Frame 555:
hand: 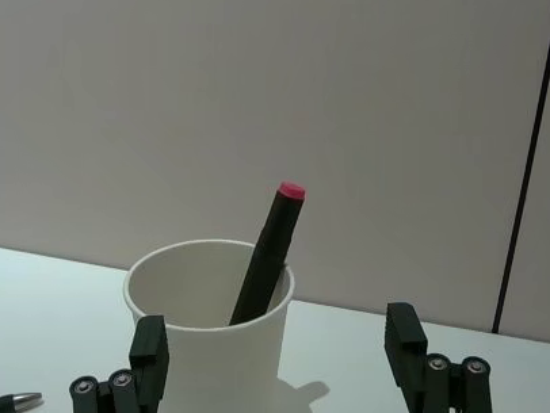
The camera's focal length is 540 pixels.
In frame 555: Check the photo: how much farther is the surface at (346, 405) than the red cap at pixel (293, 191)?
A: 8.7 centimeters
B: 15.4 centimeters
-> A
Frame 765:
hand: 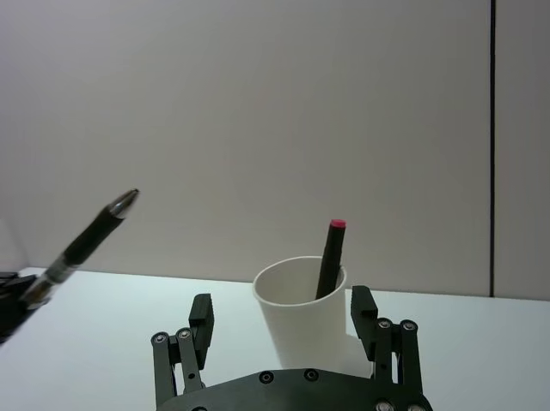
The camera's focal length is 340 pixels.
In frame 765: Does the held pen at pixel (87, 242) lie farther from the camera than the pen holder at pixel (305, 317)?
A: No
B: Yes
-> A
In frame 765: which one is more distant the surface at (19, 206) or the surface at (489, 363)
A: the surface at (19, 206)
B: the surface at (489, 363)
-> A
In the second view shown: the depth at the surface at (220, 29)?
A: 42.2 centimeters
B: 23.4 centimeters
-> A
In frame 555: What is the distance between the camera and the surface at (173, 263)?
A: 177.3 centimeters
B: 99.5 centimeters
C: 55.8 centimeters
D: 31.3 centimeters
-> D
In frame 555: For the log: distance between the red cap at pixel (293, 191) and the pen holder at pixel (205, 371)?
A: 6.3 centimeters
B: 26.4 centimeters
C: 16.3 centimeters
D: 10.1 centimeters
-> D
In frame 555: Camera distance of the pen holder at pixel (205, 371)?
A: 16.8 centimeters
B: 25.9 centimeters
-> B
